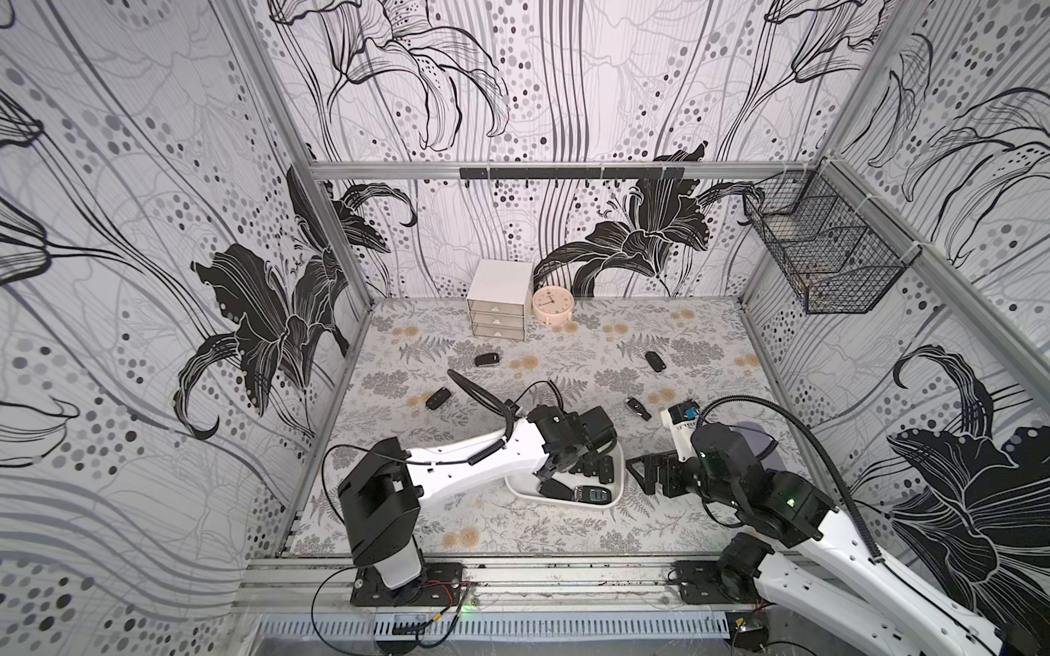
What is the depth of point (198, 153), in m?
0.648
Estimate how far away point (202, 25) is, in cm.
65.7
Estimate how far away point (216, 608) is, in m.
0.714
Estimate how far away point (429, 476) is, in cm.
44.9
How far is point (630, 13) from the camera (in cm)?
72.9
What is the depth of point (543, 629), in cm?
71.0
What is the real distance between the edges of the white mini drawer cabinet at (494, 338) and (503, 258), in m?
0.230
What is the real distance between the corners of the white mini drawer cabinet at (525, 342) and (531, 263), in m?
0.225
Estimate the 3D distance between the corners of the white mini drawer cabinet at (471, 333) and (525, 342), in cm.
15.9
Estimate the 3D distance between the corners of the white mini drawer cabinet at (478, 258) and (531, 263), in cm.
15.3
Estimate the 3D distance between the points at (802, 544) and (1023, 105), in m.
0.683
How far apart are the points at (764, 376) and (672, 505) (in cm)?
46.0
